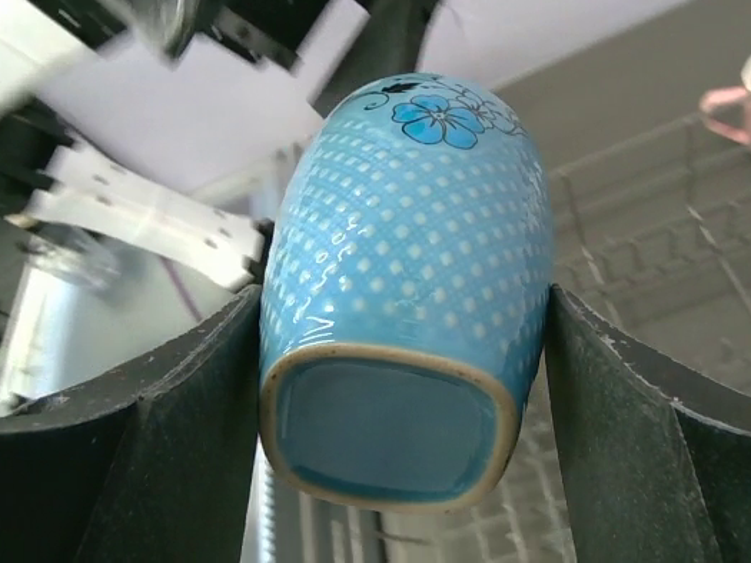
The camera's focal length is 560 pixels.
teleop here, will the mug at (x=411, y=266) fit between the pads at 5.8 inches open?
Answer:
Yes.
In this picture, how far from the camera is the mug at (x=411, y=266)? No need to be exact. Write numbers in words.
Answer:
Four inches.
